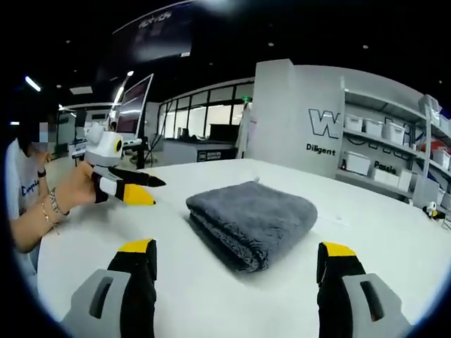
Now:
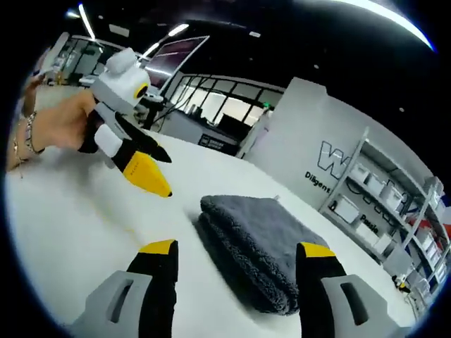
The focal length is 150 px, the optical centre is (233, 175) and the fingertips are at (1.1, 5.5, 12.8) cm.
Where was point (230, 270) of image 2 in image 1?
[215, 244]
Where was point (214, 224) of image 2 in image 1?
[196, 214]
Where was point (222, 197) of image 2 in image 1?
[200, 194]
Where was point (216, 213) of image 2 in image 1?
[195, 206]
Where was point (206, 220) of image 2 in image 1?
[192, 214]
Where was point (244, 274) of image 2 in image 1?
[222, 244]
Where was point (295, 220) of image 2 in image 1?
[272, 190]
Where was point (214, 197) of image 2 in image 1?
[194, 196]
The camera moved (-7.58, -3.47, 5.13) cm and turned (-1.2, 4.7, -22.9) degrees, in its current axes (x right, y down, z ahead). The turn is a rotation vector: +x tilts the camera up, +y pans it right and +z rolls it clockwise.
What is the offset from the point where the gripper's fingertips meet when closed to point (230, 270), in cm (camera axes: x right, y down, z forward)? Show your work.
In image 1: (215, 244)
Lens distortion: too large to triangulate
Estimated depth ~ 15.1 cm
Right of the camera ~ -0.4 cm
Down from the camera ~ 11.3 cm
From the fingertips = (right, down, depth) - fingertips = (-0.4, 11.3, 15.1) - (1.1, 5.5, 12.8) = (-1.5, 5.8, 2.3) cm
Between the fingers? no
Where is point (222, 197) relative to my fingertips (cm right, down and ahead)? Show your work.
In image 1: (200, 194)
Lens distortion: small
Without the rotation = (200, 194) rotated by (1.2, -4.7, 22.9) degrees = (183, 174)
Shift in x = 183 - 222 = -39 px
Pixels from centre = 183 - 233 = -50 px
Depth = (focal length * move right - pixels from centre * move ahead) / shift = (150 * (-7.58) - (-50) * 5.13) / (-39) = (-1137 - (-256.5)) / (-39) = -880.5 / (-39) = 22.6 cm
Right of the camera ~ -1.8 cm
Down from the camera ~ 3.4 cm
From the fingertips = (right, down, depth) - fingertips = (-1.8, 3.4, 22.6) - (1.1, 5.5, 12.8) = (-2.9, -2.1, 9.8) cm
Between the fingers? no
